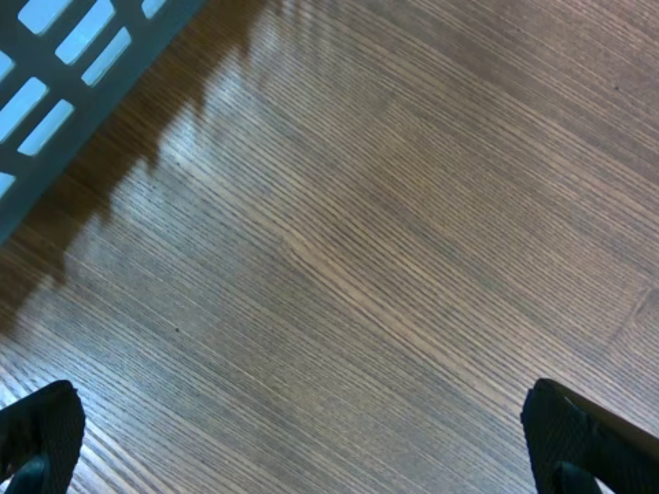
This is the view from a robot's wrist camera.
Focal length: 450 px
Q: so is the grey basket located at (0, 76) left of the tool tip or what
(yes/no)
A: yes
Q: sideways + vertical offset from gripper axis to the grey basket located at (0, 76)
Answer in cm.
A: 9.7 centimetres left and 6.0 centimetres up
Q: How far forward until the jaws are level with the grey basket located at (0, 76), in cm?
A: about 8.0 centimetres
